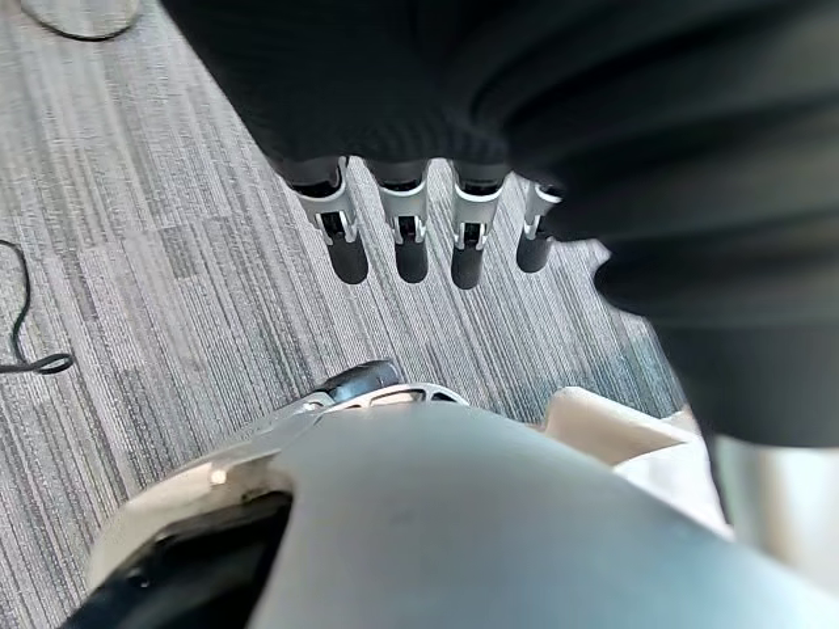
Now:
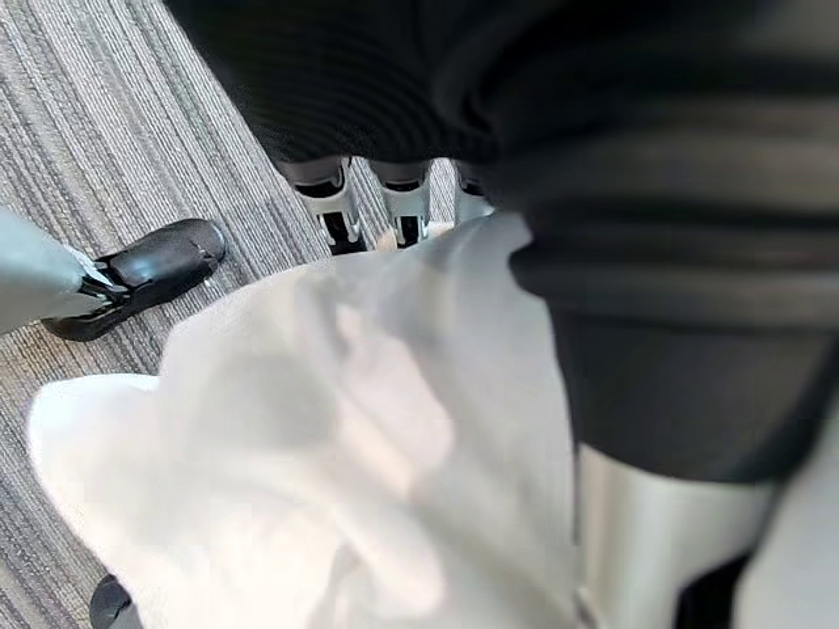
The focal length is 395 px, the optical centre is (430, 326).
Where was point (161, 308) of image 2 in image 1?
hidden
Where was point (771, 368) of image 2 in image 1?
out of view
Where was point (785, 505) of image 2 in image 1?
out of view
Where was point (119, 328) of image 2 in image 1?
hidden
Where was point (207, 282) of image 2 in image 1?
hidden
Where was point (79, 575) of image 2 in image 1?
out of view
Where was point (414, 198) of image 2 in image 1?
on the gripper
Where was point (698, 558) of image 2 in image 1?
out of view
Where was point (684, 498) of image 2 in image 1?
out of view
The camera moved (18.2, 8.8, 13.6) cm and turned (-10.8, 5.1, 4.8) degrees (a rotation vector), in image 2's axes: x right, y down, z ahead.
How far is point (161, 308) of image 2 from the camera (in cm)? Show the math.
In image 1: hidden, so can't triangulate
Estimated depth ≈ 50.1 cm
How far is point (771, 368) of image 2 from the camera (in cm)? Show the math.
In image 1: out of view, so can't triangulate
Estimated depth ≈ 5.2 cm
